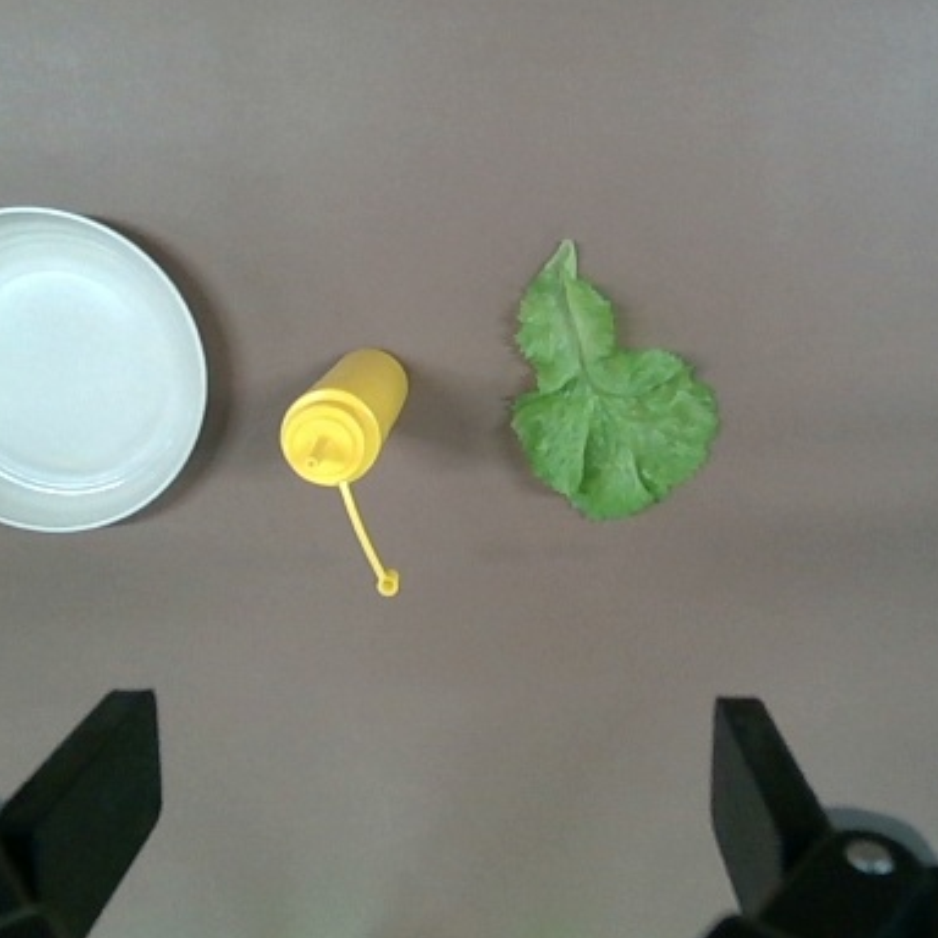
Is advancing the gripper 22cm too little to take its fingertips up to the green lettuce leaf? Answer in JSON. -> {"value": true}
Keeping the yellow squeeze bottle where it is, which way must the green lettuce leaf be moved to reach it, right or left? Answer in JSON. -> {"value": "left"}
